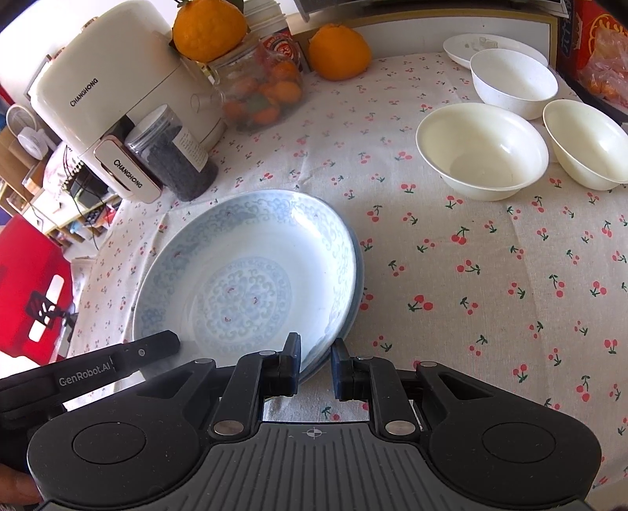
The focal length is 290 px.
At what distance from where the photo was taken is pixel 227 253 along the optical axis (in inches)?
8.45

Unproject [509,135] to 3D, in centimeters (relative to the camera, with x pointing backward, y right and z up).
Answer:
(-20.7, 18.0, 12.5)

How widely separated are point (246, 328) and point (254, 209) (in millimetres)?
89

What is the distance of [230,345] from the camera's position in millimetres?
176

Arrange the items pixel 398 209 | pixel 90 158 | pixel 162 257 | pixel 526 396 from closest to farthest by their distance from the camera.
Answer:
pixel 526 396 → pixel 162 257 → pixel 398 209 → pixel 90 158

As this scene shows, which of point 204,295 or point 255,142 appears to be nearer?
point 204,295

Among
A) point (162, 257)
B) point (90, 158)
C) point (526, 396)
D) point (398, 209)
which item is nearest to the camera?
point (526, 396)

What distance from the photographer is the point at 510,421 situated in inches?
2.00

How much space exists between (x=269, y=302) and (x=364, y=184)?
0.15m

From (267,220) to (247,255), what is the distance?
0.03m

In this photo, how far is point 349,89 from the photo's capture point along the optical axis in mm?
365

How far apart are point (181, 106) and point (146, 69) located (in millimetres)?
78

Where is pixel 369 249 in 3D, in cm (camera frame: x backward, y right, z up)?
(-23.4, 4.4, 1.8)

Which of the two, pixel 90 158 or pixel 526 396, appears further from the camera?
pixel 90 158

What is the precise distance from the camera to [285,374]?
93 millimetres

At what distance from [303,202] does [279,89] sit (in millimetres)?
268

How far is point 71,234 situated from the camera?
117.9 centimetres

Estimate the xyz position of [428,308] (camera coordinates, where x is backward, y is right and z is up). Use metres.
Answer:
(-0.194, 0.080, -0.027)

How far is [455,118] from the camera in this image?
8.90 inches

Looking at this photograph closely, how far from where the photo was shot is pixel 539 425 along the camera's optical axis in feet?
0.15

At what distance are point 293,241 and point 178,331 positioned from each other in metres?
0.10

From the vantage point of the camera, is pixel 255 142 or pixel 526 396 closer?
pixel 526 396

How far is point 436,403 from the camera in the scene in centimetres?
6.7
